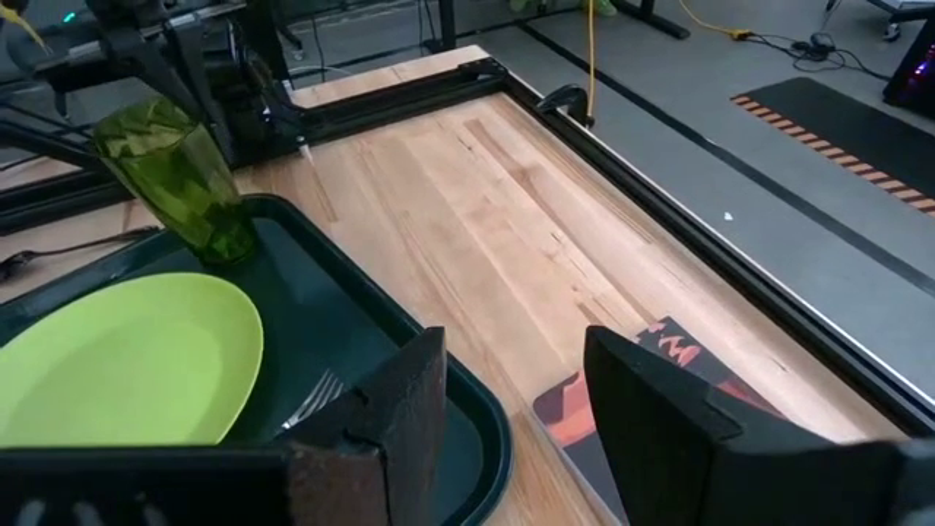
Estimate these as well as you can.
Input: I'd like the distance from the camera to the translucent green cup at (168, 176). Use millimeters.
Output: 389
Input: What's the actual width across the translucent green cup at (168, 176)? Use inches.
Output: 3.2
